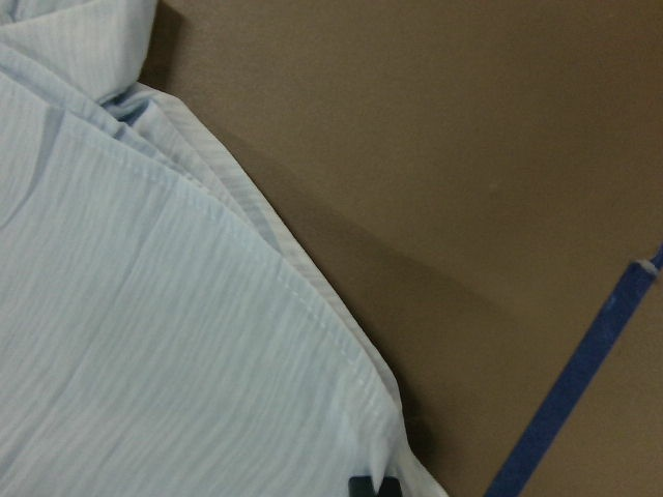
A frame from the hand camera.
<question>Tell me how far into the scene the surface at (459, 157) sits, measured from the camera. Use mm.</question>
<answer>~178 mm</answer>
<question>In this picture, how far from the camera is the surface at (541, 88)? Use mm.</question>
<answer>~175 mm</answer>
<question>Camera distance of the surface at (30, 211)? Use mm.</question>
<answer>~198 mm</answer>
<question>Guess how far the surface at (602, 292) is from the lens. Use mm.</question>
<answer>~169 mm</answer>
